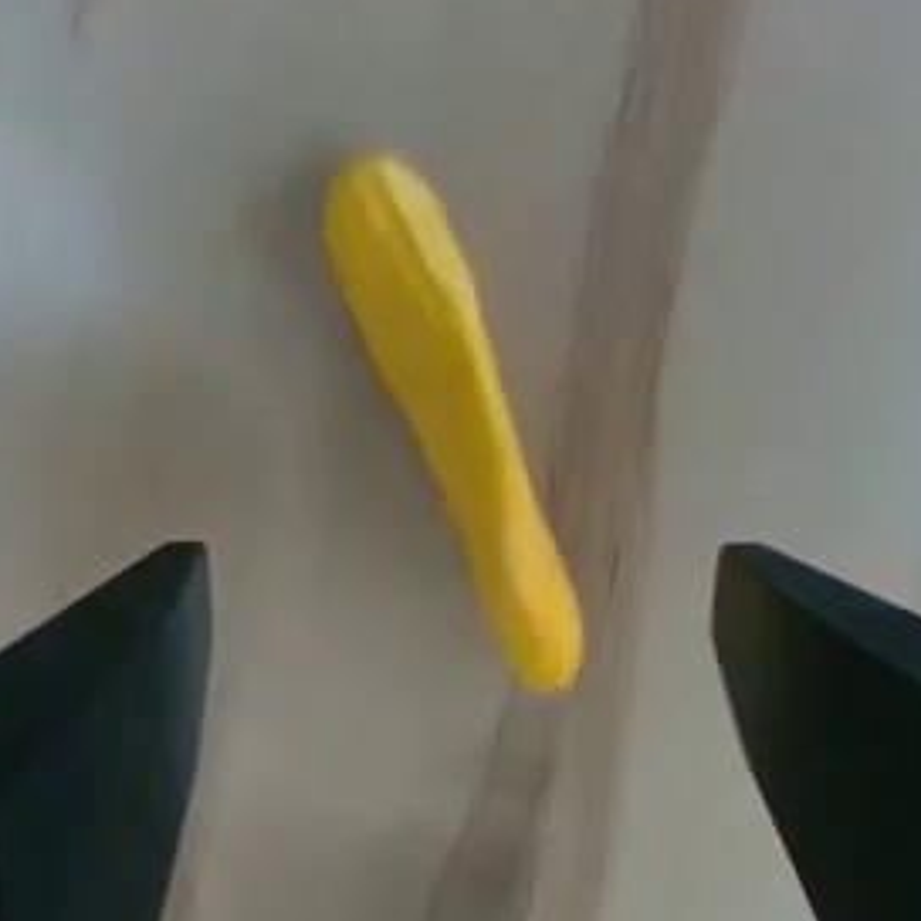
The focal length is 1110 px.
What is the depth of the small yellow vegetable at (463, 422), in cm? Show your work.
True size ≈ 6.8 cm
Opposite edges: (356, 160), (571, 683)
Apparent size = √((571 - 356)² + (683 - 160)²) = 565 px
Depth = focal length × true size / apparent size = 1110 × 6.8 / 565 = 13.4 cm
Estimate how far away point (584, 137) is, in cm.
13.4
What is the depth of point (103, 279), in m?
0.129
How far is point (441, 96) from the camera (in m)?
0.131
